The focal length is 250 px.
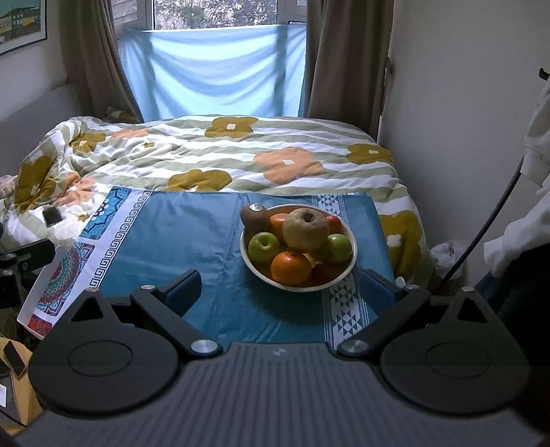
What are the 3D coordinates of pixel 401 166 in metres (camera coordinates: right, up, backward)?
(0.672, 0.244, -1.264)

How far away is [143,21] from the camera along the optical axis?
1207 millimetres

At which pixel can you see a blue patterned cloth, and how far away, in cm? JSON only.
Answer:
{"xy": [193, 241], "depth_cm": 46.7}

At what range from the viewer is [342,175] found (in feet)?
3.29

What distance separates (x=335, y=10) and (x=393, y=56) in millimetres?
431

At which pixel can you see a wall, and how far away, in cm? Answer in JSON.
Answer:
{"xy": [464, 103], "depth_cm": 70.4}

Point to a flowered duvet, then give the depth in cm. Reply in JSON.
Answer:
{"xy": [241, 155], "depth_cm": 109.0}

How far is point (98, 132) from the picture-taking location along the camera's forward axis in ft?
3.99

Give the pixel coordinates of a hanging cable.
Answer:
[489, 220]

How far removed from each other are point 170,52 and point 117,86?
45.0cm

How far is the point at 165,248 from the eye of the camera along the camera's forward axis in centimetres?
44.8

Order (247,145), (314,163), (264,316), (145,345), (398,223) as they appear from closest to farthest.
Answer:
(145,345) < (264,316) < (398,223) < (314,163) < (247,145)

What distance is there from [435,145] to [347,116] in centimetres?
73.9

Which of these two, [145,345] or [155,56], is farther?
[155,56]

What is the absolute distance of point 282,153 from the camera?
111.2 centimetres

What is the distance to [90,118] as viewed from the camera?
51.64 inches

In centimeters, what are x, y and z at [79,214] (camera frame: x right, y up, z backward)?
(-77.5, -1.3, -78.2)

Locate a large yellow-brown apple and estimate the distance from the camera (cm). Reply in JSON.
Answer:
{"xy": [306, 229], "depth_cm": 37.7}

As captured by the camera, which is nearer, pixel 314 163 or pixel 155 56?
pixel 314 163

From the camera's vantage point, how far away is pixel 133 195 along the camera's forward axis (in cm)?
56.5

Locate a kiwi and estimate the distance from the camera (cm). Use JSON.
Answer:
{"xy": [254, 217], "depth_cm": 42.6}

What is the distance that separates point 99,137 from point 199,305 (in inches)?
52.60

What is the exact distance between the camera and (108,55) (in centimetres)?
120.8
